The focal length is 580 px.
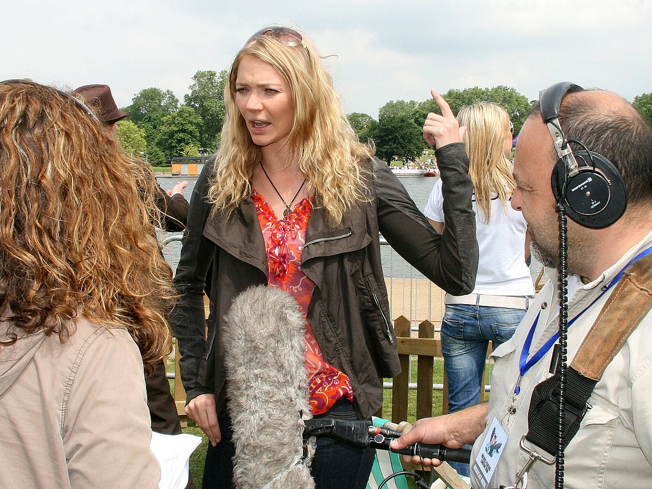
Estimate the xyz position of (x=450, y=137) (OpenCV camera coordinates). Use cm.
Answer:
(49, -42, 229)

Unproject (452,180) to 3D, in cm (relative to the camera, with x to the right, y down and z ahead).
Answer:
(49, -25, 223)

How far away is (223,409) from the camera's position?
2.40m

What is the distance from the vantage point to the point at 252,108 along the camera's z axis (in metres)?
2.41

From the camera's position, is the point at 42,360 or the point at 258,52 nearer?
the point at 42,360

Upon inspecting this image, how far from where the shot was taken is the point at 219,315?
2358mm

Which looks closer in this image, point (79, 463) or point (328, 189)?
point (79, 463)

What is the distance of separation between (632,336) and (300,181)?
1.50 metres

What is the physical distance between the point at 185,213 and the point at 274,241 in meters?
2.07

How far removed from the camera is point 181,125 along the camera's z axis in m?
75.0

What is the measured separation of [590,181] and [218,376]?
1.56 metres

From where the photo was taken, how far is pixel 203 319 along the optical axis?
2587 mm

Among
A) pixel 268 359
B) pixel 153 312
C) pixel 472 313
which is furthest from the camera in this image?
pixel 472 313

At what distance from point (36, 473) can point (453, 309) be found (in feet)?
10.1

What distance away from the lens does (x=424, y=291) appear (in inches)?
365

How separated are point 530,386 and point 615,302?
0.37 metres

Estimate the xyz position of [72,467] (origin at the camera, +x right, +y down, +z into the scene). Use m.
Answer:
(-0.52, 0.45, 1.19)

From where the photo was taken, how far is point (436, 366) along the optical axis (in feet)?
24.2

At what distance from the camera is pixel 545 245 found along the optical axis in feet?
5.81

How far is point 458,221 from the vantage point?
2218 millimetres

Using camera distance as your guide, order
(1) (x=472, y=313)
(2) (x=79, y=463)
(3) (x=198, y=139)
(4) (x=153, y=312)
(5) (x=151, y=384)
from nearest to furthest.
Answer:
(2) (x=79, y=463)
(4) (x=153, y=312)
(5) (x=151, y=384)
(1) (x=472, y=313)
(3) (x=198, y=139)

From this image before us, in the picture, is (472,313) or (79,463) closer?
(79,463)

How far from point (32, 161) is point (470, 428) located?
1.68 meters
